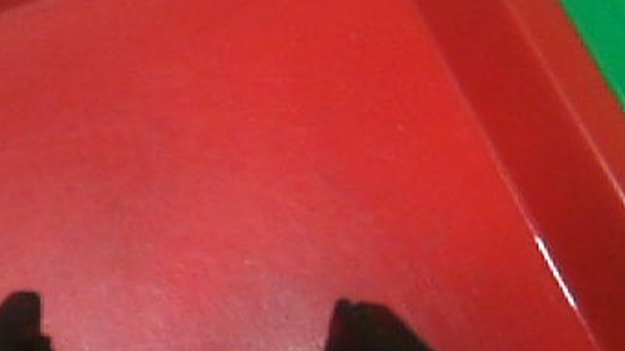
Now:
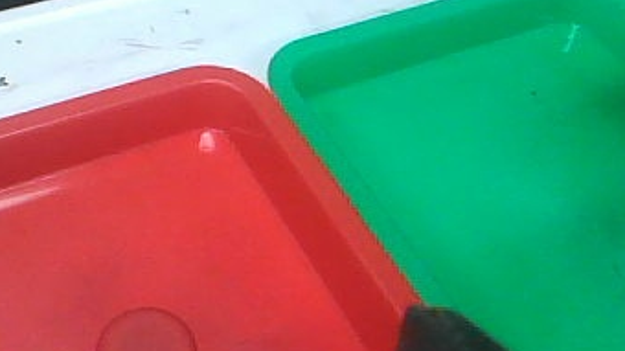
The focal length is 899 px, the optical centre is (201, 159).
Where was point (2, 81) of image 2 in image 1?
out of view
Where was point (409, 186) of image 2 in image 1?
out of view
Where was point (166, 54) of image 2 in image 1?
out of view
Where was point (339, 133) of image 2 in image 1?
out of view
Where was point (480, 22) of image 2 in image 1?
out of view
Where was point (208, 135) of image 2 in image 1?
out of view
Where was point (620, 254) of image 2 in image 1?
out of view
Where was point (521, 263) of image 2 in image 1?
out of view
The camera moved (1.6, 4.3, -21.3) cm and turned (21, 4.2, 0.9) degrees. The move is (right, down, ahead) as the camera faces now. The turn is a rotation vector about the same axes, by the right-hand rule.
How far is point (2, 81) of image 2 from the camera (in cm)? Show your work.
Match in image 1: out of view, so can't triangulate
Depth by eye ≈ 53.4 cm
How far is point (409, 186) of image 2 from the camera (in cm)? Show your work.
Match in image 1: out of view, so can't triangulate
Depth by eye ≈ 50.1 cm
